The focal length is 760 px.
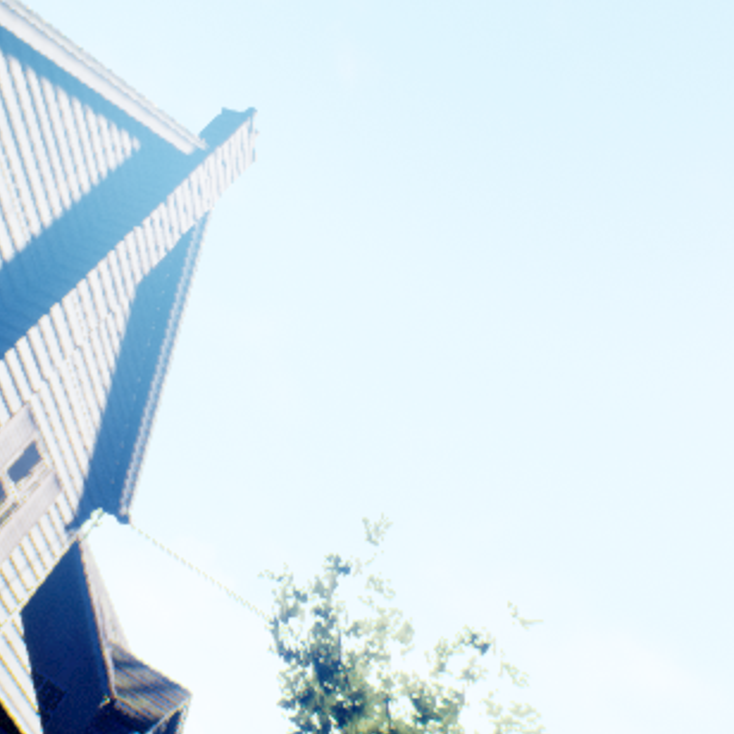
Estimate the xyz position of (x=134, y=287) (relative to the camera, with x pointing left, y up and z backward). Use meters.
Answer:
(4.18, 1.42, -12.99)

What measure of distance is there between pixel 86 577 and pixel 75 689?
3.52 m

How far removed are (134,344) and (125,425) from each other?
1.72 meters

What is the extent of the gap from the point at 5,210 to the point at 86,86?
2.13m

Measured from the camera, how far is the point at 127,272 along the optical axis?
11.6 meters

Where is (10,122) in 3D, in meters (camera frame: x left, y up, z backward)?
(4.59, 3.09, -8.82)

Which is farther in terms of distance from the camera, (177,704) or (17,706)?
(177,704)

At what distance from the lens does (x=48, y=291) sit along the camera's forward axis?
34.0ft

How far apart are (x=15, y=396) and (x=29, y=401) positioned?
4.43 ft

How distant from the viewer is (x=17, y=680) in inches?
560

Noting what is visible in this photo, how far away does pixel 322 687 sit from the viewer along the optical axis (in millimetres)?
36408

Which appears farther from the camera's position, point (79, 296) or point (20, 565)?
point (20, 565)

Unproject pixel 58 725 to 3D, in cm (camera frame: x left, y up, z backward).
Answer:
(1031, -1134, -2630)

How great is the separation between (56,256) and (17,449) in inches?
122

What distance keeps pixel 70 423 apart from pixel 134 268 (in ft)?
9.80

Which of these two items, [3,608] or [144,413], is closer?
[3,608]

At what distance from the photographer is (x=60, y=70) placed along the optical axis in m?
9.26

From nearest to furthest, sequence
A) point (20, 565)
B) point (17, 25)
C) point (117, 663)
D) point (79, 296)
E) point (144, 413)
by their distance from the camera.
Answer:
point (17, 25) < point (79, 296) < point (20, 565) < point (144, 413) < point (117, 663)

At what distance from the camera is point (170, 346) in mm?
14089

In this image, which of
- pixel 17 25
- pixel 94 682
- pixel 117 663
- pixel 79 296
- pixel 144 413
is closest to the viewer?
pixel 17 25

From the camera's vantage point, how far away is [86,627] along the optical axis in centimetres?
2823

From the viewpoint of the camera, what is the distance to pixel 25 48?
28.0 feet

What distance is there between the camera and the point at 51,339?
10395mm
